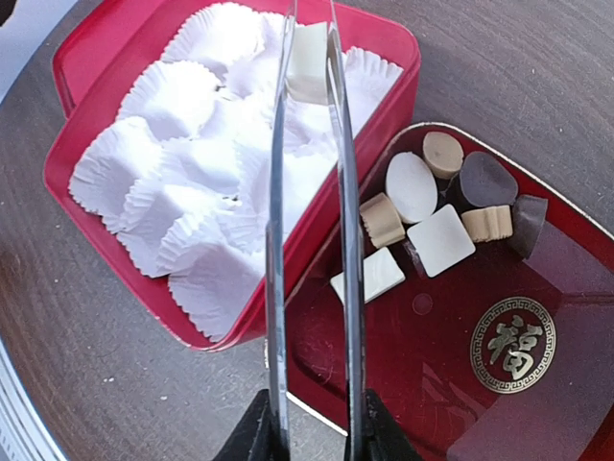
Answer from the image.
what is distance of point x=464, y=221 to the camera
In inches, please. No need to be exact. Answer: It's 6 in away.
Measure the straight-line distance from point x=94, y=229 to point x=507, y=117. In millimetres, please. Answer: That's roughly 265 mm.
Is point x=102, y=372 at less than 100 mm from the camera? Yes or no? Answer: no
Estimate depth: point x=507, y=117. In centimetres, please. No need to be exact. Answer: Looks like 18 cm.
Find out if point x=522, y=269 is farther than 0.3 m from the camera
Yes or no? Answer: no
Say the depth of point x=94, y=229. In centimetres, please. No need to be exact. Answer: I'd say 16 cm.
